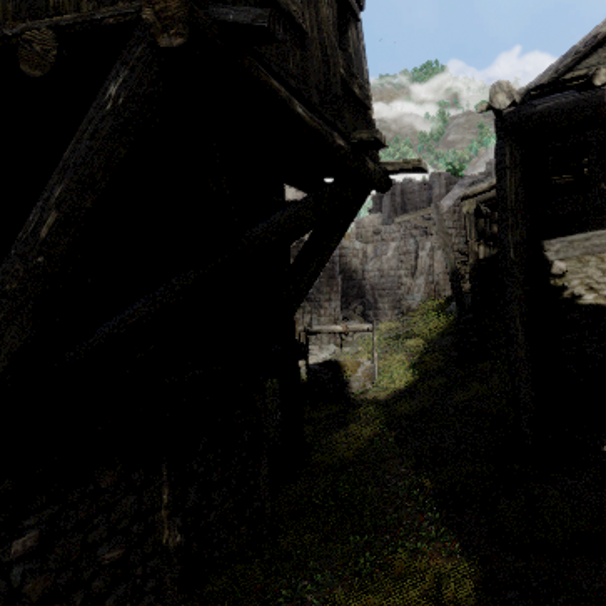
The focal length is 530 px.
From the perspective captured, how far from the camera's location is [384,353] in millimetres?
20003

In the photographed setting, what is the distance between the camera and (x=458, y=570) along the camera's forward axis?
571cm

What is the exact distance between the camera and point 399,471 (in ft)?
29.2

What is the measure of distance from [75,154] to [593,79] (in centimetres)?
740

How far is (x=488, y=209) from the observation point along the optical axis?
74.6ft

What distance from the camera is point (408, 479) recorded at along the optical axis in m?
8.17

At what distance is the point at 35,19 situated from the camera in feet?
11.3

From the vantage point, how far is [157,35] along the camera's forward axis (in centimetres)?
301

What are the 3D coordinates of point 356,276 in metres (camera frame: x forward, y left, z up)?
(33.27, -3.57, 1.80)

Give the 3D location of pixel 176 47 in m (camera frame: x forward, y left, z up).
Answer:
(2.98, 0.68, 1.43)

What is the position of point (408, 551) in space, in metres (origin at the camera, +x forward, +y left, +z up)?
(5.77, -1.16, -2.62)

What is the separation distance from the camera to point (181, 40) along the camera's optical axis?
2.95 meters

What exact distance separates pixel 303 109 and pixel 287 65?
0.41m

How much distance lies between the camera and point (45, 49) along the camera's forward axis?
3388mm
